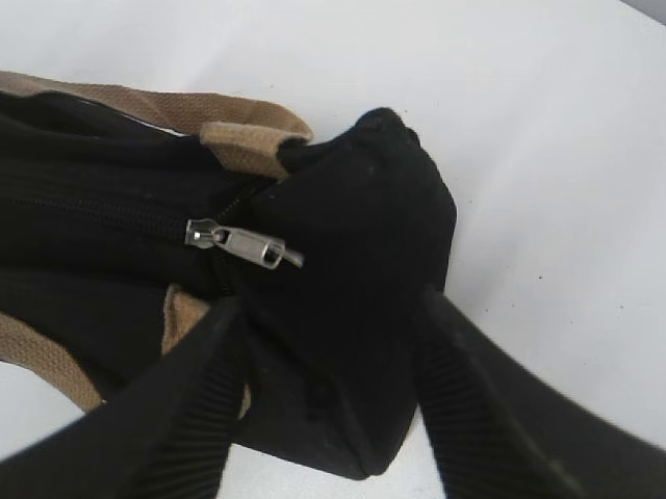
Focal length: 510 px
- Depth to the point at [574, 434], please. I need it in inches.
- 3 inches.
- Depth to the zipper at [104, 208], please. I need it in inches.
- 6 inches.
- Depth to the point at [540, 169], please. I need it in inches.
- 12 inches.
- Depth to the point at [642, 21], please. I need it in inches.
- 12 inches.
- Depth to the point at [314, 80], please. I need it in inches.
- 14 inches.
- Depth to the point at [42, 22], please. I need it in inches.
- 16 inches.
